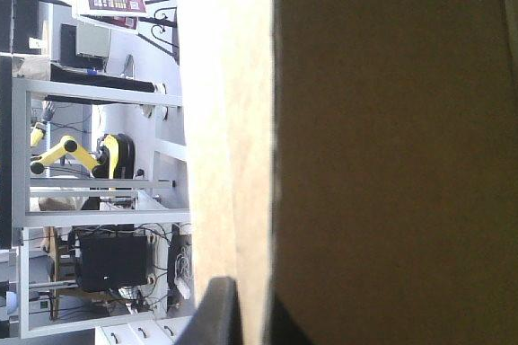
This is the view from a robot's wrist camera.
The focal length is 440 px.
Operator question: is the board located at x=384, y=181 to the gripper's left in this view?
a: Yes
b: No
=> b: No
